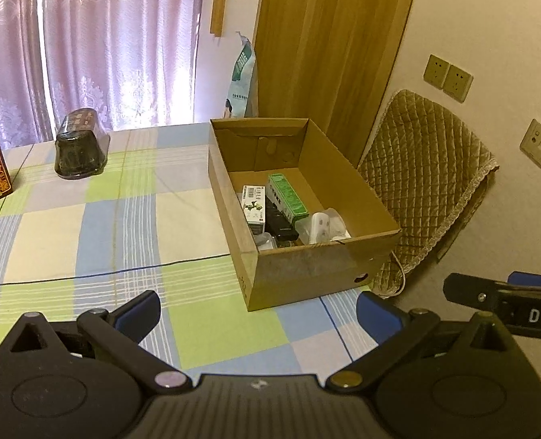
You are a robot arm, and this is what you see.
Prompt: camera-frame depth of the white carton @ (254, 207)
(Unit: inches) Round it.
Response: That's 19 in.

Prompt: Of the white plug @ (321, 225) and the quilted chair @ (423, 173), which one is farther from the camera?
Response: My answer is the quilted chair.

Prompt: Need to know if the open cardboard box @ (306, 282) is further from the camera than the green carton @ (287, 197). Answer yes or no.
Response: No.

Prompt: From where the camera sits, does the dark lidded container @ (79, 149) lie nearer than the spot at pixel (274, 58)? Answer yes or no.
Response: Yes.

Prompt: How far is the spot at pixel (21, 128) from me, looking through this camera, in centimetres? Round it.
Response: It's 115 cm away.

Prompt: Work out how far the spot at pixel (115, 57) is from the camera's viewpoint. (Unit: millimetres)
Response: Approximately 1202 mm.

